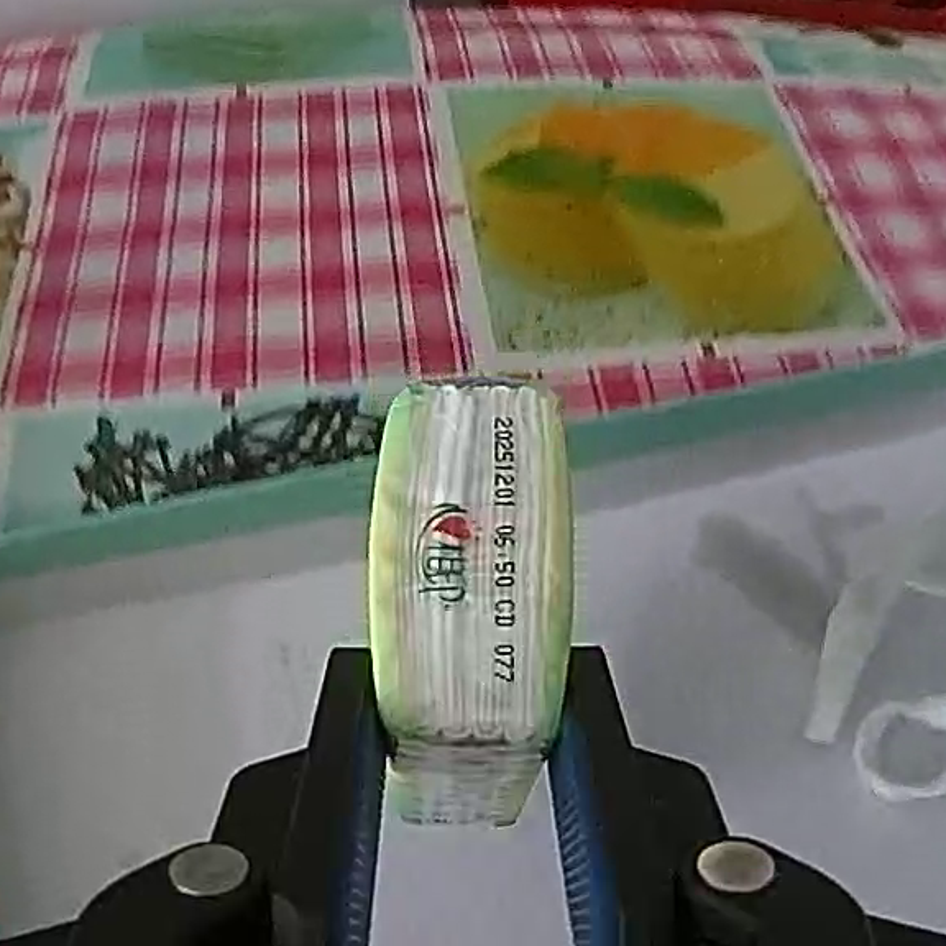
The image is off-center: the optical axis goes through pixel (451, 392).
Prompt: Taking the camera as the origin, where is the tissue pack? Express it as x, y, z in mm along x forward, y left, z up.
Response: [110, -2, -17]

